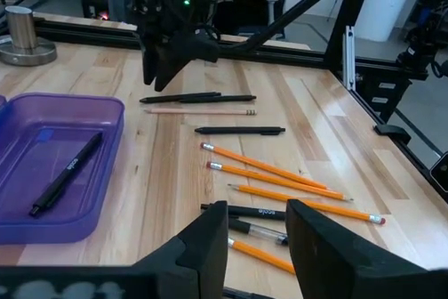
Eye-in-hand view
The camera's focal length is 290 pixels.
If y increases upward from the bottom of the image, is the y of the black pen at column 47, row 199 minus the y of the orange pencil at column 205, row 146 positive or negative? negative
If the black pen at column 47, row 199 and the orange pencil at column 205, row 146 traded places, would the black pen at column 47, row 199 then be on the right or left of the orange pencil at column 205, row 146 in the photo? right
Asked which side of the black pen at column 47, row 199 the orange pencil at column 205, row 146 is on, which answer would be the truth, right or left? right
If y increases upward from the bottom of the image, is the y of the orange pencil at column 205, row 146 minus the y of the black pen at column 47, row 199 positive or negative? positive
